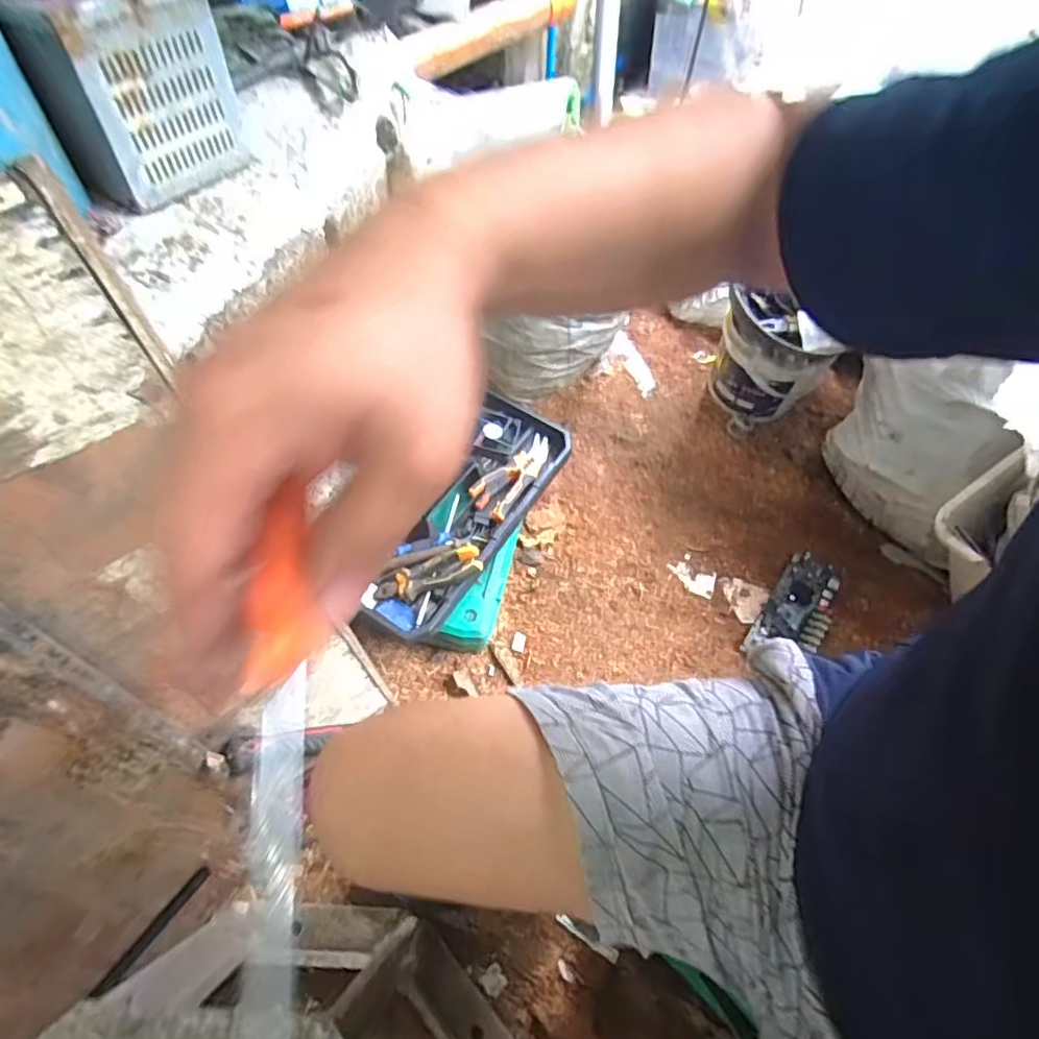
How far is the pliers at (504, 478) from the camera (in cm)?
98.7
